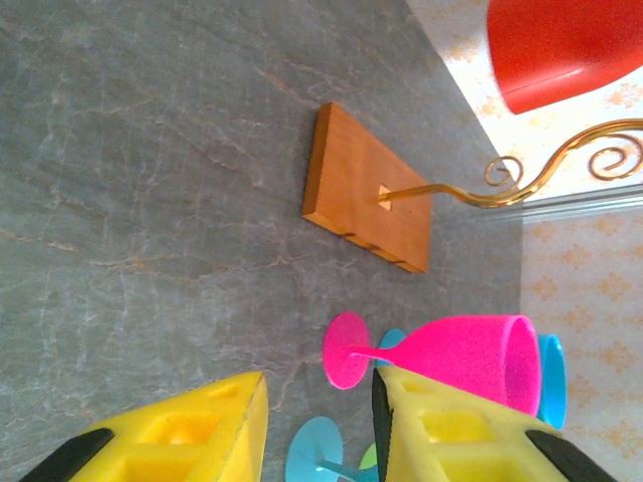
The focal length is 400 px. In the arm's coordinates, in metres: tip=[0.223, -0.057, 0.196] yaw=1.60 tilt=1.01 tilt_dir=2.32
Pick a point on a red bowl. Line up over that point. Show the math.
Red bowl: pixel (563, 45)
Going straight down, the gripper lands at: (63, 338)
Offset right in the picture ≈ 0.183 m
Offset up in the picture ≈ 0.166 m
Picture right, in the arm's axes = (cos(yaw), sin(yaw)) = (cos(1.60), sin(1.60)) = (-0.029, 1.000)
Picture up, in the arm's axes = (-sin(yaw), cos(yaw)) = (-1.000, -0.029)
Move = offset right * picture right + offset up * picture up = 0.183 * (-0.029, 1.000) + 0.166 * (-1.000, -0.029) = (-0.171, 0.178) m
Target = tip + move = (0.223, -0.057) + (-0.171, 0.178) = (0.052, 0.121) m
Distance to move = sqrt((-0.171)^2 + 0.178^2) = 0.247 m
Lined up already (within 0.02 m)? 0.247 >= 0.02, so no
